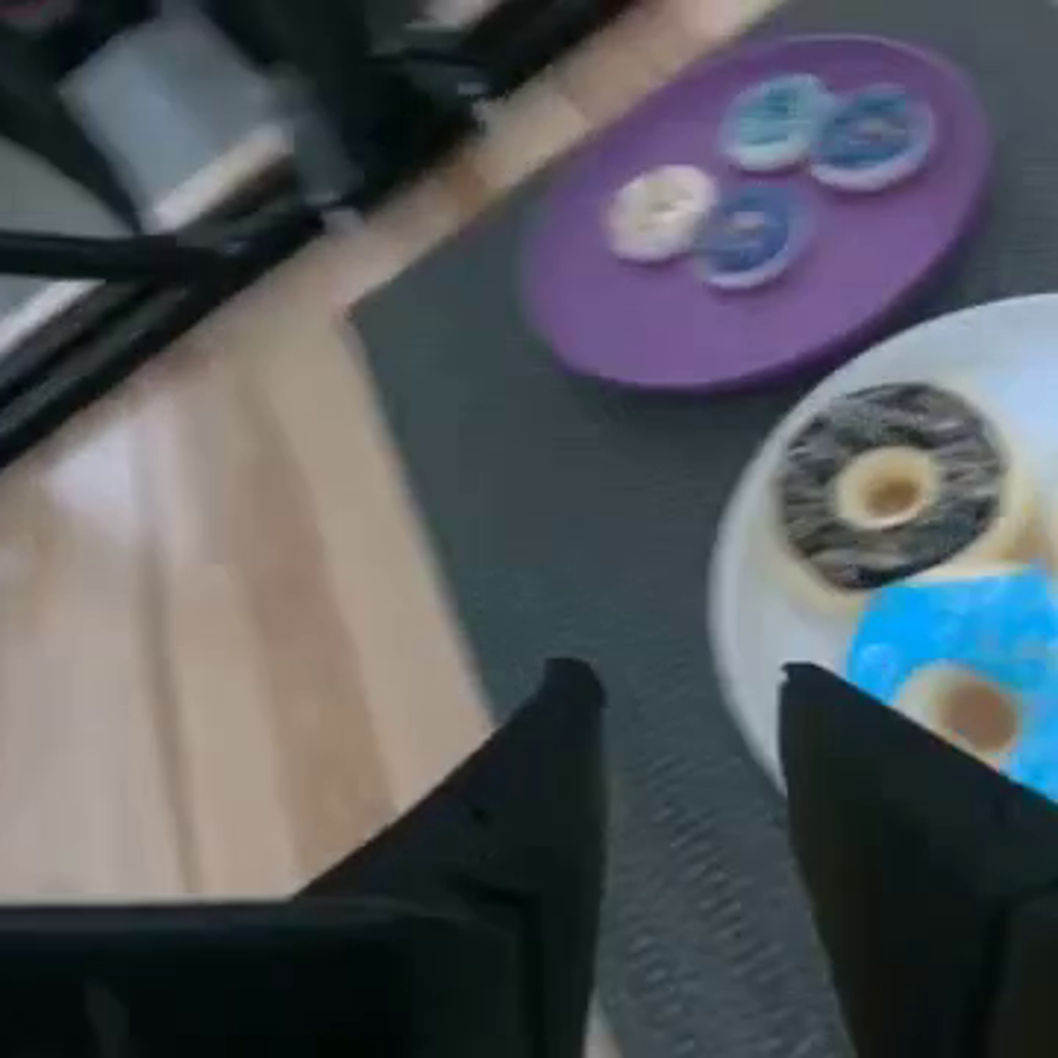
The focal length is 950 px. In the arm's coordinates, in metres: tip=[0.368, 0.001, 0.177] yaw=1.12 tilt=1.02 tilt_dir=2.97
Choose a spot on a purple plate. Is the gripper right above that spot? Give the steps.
Purple plate: pixel (836, 280)
Spot straight below the gripper: (930, 975)
Error right in the image ≈ 0.011 m, ignoring height (the point only appears left of the landing spot because of the viewpoint)
Error up in the image ≈ 0.250 m
Image right, in the arm's axes = (cos(yaw), sin(yaw)) = (cos(1.12), sin(1.12)) = (0.436, 0.900)
Image up, in the arm's axes = (-sin(yaw), cos(yaw)) = (-0.900, 0.436)
Move = error right * image right + error up * image up = 0.011 * (0.436, 0.900) + 0.250 * (-0.900, 0.436) = (-0.220, 0.119) m
Target = tip + move = (0.368, 0.001) + (-0.220, 0.119) = (0.148, 0.120) m
Distance to move = sqrt((-0.220)^2 + 0.119^2) = 0.250 m
Lined up (within 0.02 m)? 0.250 >= 0.02, so no
